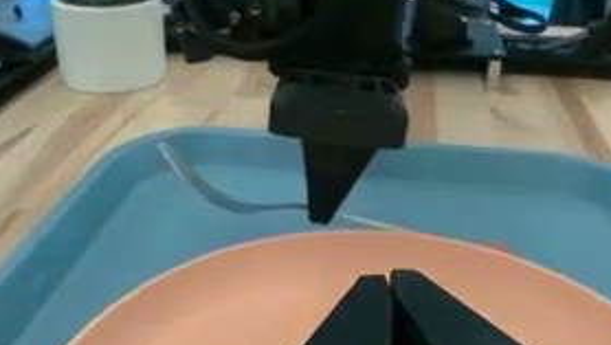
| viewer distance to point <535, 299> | 13.0 in |
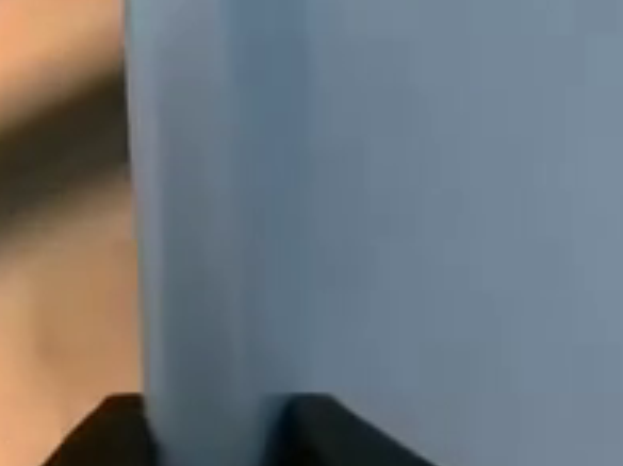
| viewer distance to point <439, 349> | 5.6 in |
